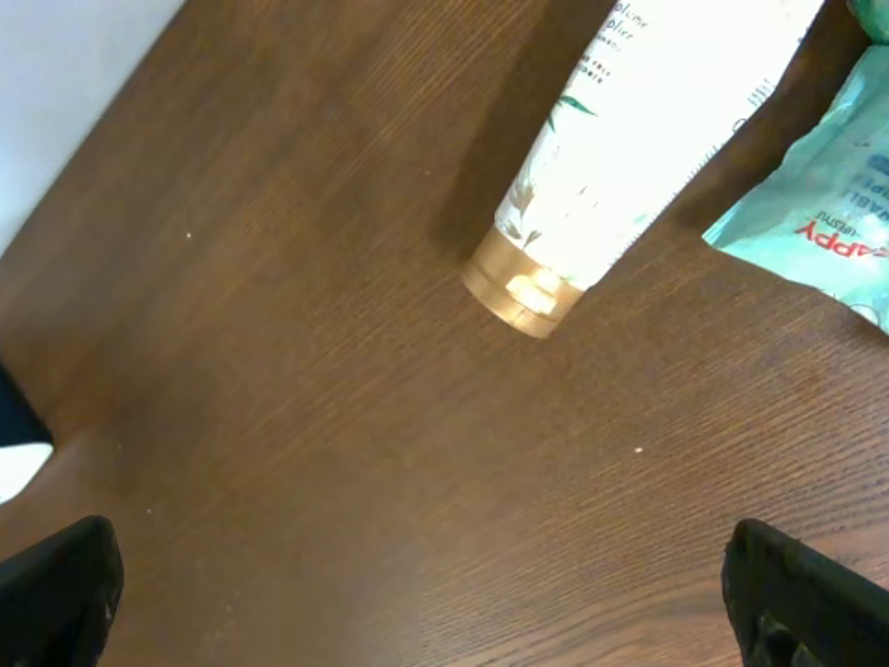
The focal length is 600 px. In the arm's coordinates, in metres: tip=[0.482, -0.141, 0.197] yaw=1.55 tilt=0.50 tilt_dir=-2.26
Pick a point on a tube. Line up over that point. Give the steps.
Tube: pixel (686, 58)
Going straight down, the gripper lands at: (589, 358)
Error right in the picture ≈ 0.035 m
Error up in the picture ≈ 0.116 m
Picture right, in the arm's axes = (cos(yaw), sin(yaw)) = (cos(1.55), sin(1.55)) = (0.021, 1.000)
Picture up, in the arm's axes = (-sin(yaw), cos(yaw)) = (-1.000, 0.021)
Move = error right · picture right + error up · picture up = 0.035 · (0.021, 1.000) + 0.116 · (-1.000, 0.021) = (-0.115, 0.037) m
Goal = tip + move = (0.482, -0.141) + (-0.115, 0.037) = (0.367, -0.104) m
Length of the move = √((-0.115)² + 0.037²) = 0.121 m
Lined up to begin with (within 0.02 m)? 0.121 ≥ 0.02, so no
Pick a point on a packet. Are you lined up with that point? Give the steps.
Packet: pixel (875, 221)
Going straight down, the gripper lands at: (589, 358)
Error right in the picture ≈ 0.095 m
Error up in the picture ≈ 0.059 m
Picture right, in the arm's axes = (cos(yaw), sin(yaw)) = (cos(1.55), sin(1.55)) = (0.021, 1.000)
Picture up, in the arm's axes = (-sin(yaw), cos(yaw)) = (-1.000, 0.021)
Move = error right · picture right + error up · picture up = 0.095 · (0.021, 1.000) + 0.059 · (-1.000, 0.021) = (-0.057, 0.096) m
Goal = tip + move = (0.482, -0.141) + (-0.057, 0.096) = (0.425, -0.045) m
Length of the move = √((-0.057)² + 0.096²) = 0.112 m
Lined up (within 0.02 m)? 0.112 ≥ 0.02, so no
